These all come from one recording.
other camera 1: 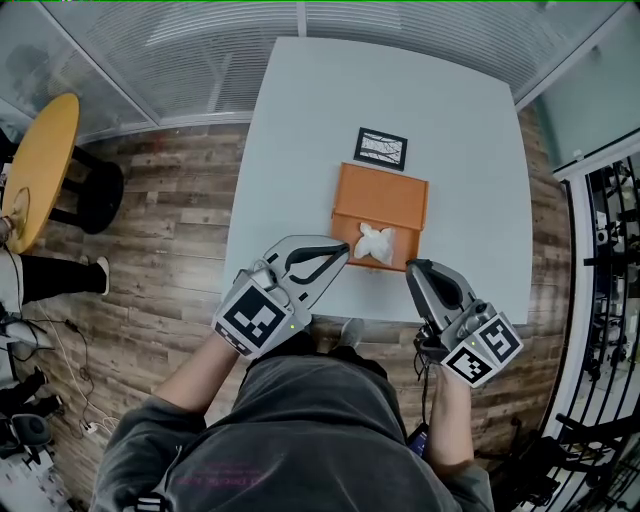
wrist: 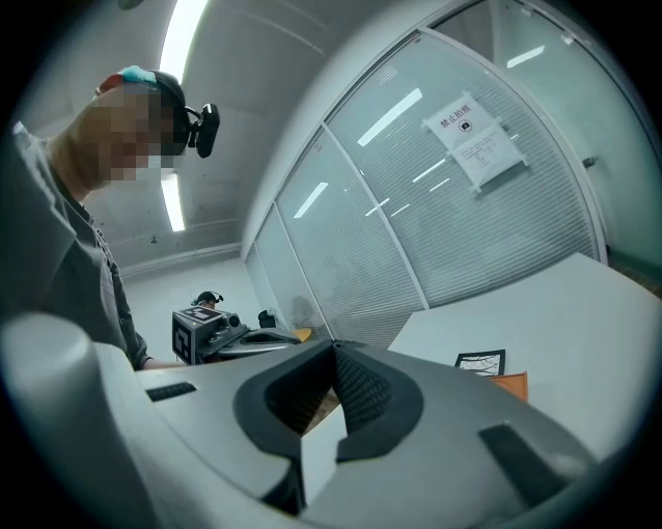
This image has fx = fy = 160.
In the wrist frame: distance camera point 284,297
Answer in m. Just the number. 2.246
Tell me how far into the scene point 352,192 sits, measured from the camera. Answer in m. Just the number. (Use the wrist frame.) 1.061
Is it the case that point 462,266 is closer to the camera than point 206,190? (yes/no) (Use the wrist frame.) Yes
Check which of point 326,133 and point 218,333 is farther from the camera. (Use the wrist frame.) point 326,133
